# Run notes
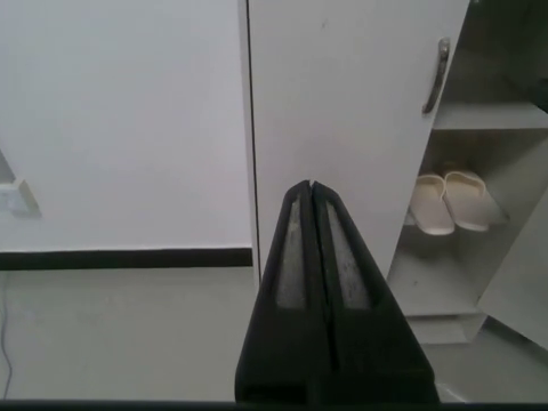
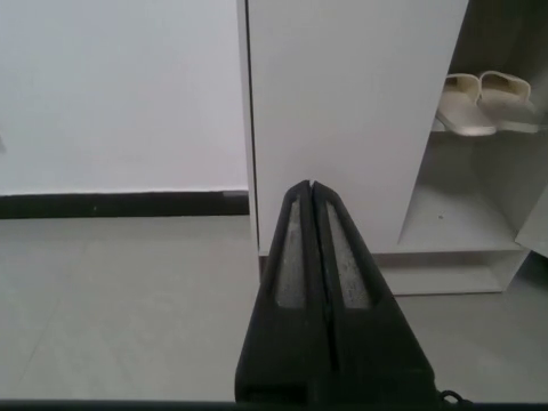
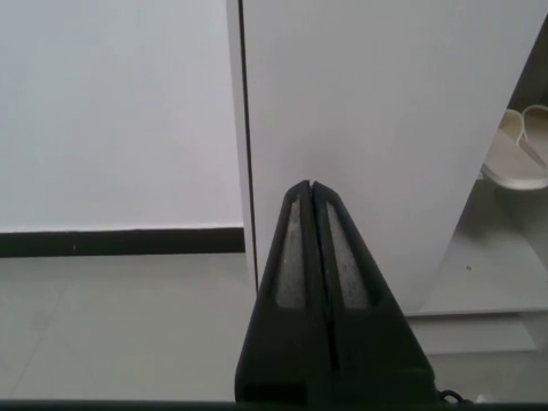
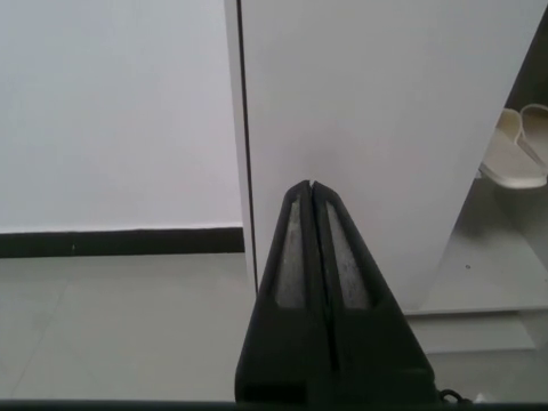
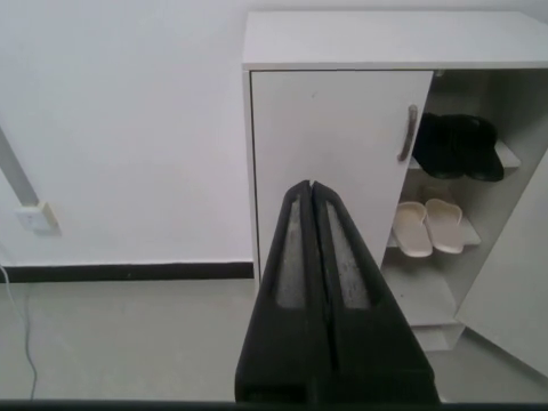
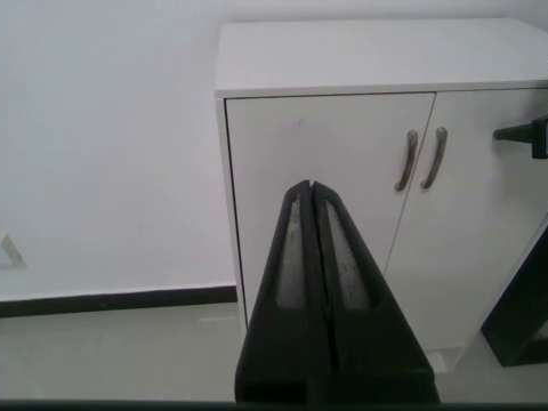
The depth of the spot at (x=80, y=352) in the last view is 88.9 cm.
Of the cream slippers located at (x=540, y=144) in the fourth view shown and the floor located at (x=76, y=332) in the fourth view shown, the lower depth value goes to the cream slippers.
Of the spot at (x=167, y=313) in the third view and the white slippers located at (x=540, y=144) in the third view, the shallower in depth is the white slippers located at (x=540, y=144) in the third view.
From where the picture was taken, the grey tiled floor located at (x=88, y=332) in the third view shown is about 63.1 cm away.
